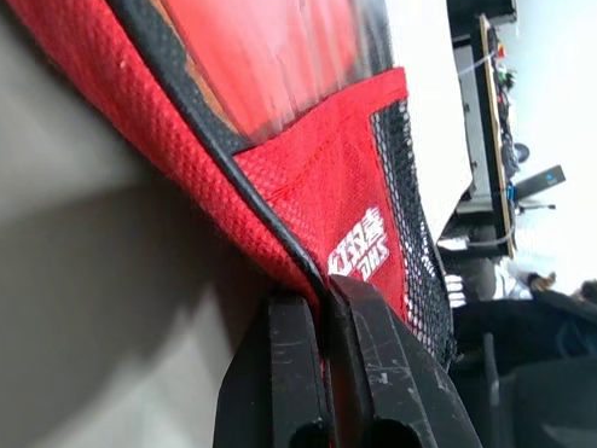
- Is the separation between point (278,284) and the camera under 13 cm?
= Yes
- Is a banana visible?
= No, there is no banana in view.
- Estimate depth: point (366,191). Give it in cm. A rough figure will do.
= 15
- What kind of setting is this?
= It is an indoor room with a pale surface in front and a cluttered desk or shelf in the background.
- Taking depth into account, what's the distance between the spot at (279,178) and point (278,284)? Give it in cm. A rough figure will do.
= 2
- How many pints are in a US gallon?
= There are 8 pints in a US gallon.
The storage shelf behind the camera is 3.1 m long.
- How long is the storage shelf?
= The storage shelf is 3.1 m long.
- Is the spot at (279,178) or point (253,343) the nearer one?
= point (253,343)
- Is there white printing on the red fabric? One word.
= Yes
